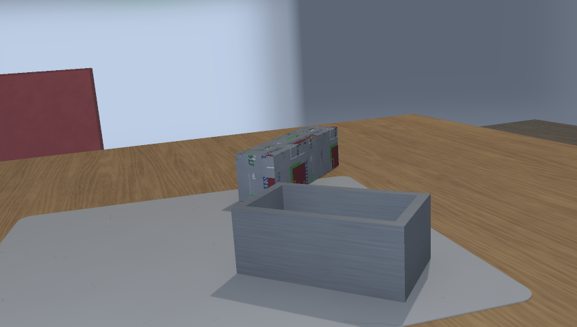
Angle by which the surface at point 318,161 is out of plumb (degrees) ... 0
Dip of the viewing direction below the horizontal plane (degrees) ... 13
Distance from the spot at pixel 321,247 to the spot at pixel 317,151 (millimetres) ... 327
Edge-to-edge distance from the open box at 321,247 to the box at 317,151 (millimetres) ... 110
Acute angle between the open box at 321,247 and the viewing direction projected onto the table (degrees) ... 62
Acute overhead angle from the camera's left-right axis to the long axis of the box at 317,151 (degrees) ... 63
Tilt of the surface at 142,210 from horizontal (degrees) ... 0
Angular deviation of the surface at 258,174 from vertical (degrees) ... 0
